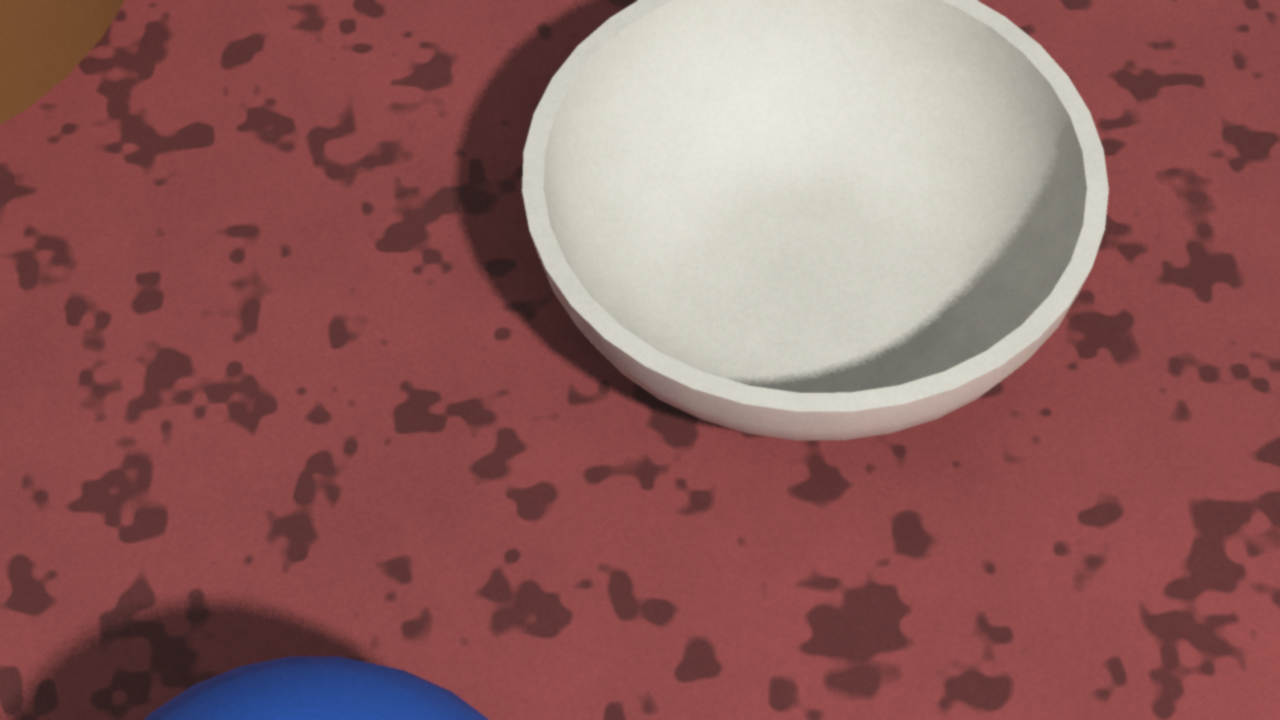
Query: What's the range from the camera to the bowl at column 814, row 206, in mm? A rough figure will do. Tell me briefly.
Result: Roughly 388 millimeters from the viewpoint.
Query: What's the range from the camera to point column 888, row 446, in mm? A rough figure will do. Tell me briefly.
Result: Roughly 367 millimeters from the viewpoint.
Query: What's the range from the camera to point column 1178, row 654, in mm? A rough figure will do. Tell me briefly.
Result: Roughly 347 millimeters from the viewpoint.
